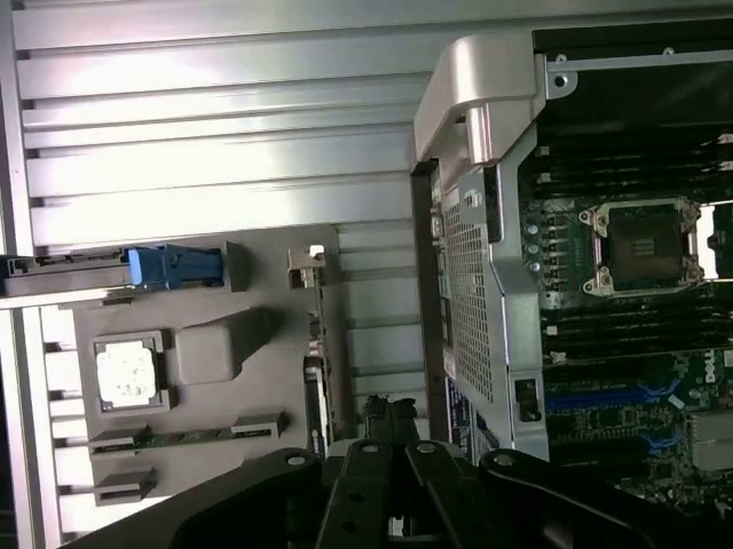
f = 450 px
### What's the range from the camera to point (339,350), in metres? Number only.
0.369

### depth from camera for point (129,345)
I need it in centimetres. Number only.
35.0

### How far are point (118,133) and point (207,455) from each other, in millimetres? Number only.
275

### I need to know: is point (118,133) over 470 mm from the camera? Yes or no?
No

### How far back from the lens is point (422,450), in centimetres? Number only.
11.0

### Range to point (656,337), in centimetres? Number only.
35.6

